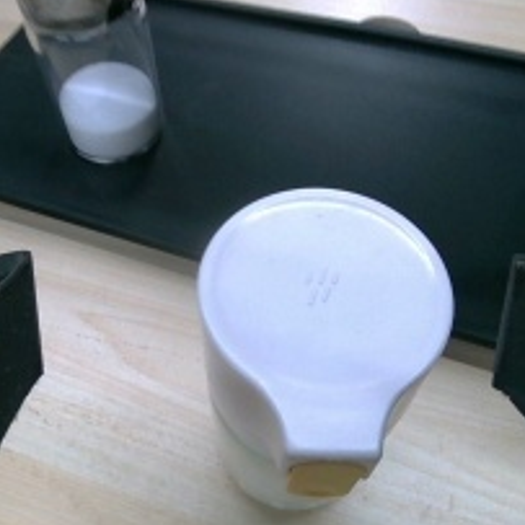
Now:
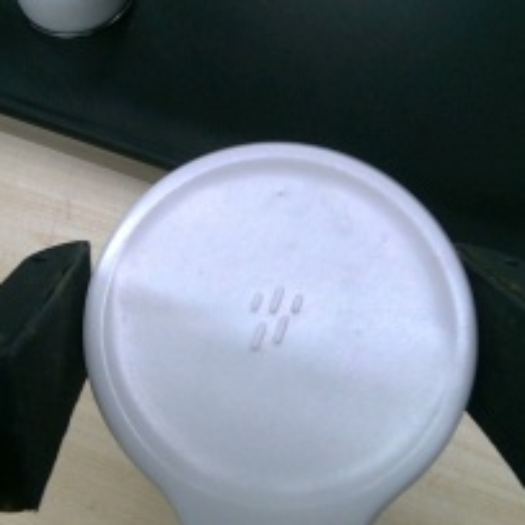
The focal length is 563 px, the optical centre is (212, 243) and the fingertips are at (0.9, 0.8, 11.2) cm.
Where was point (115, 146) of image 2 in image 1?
[144, 240]
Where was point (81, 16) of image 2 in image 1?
[119, 146]
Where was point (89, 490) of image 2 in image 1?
out of view
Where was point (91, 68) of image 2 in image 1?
[126, 184]
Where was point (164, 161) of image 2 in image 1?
[186, 251]
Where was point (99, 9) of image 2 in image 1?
[133, 141]
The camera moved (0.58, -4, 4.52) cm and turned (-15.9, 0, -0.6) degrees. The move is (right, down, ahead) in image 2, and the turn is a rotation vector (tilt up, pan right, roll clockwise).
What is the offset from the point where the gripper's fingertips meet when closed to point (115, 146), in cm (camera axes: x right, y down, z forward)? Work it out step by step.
In image 1: (144, 240)
Lens distortion: small
Corrected for the turn = (144, 240) rotated by (15.9, 0, 0.6) degrees = (142, 79)
Parallax in y = 79 - 146 = -67 px
Pixels from centre = 79 - 243 = -164 px
Depth = (focal length * move down - pixels from centre * move ahead) / parallax = (563 * (-4) - (-164) * 4.52) / (-67) = (-2252 - (-741.28)) / (-67) = -1510.72 / (-67) = 22.5 cm
Right of the camera = (x - centre x) * depth / focal length = (115 - 212) * 22.5 / 563 = -3.9 cm
Down from the camera = (y - centre y) * depth / focal length = (146 - 243) * 22.5 / 563 = -3.9 cm
Offset = (right, down, depth) - fingertips = (-3.9, -3.9, 22.5) - (0.9, 0.8, 11.2) = (-4.8, -4.7, 11.3) cm
If I closed now, would that point be between the fingertips? no
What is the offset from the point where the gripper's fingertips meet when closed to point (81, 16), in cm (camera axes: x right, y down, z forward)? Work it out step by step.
In image 1: (119, 146)
Lens distortion: small
Corrected for the turn = (119, 146) rotated by (15.9, 0, 0.6) degrees = (112, -29)
Parallax in y = -29 - 16 = -45 px
Pixels from centre = -29 - 243 = -272 px
Depth = (focal length * move down - pixels from centre * move ahead) / parallax = (563 * (-4) - (-272) * 4.52) / (-45) = (-2252 - (-1229.44)) / (-45) = -1022.56 / (-45) = 22.7 cm
Right of the camera = (x - centre x) * depth / focal length = (81 - 212) * 22.7 / 563 = -5.3 cm
Down from the camera = (y - centre y) * depth / focal length = (16 - 243) * 22.7 / 563 = -9.2 cm
Offset = (right, down, depth) - fingertips = (-5.3, -9.2, 22.7) - (0.9, 0.8, 11.2) = (-6.2, -10.0, 11.5) cm
If I closed now, would that point be between the fingertips? no
